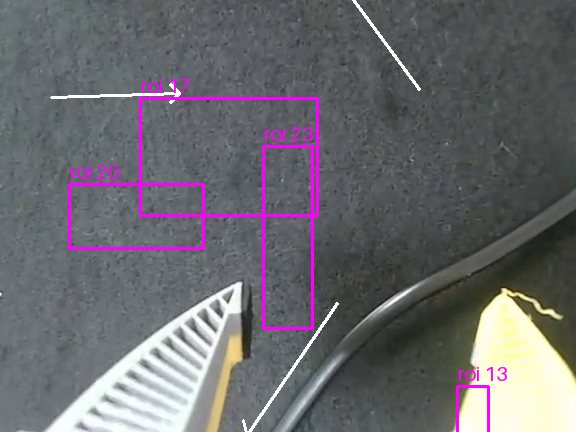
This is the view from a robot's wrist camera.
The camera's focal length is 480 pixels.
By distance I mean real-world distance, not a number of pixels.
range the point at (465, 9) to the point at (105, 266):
0.145m
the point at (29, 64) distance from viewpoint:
0.191m
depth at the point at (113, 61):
0.180m
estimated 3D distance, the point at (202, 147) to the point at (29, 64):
0.086m
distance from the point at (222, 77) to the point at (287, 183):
0.045m
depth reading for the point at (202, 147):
0.167m
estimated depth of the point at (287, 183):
0.157m
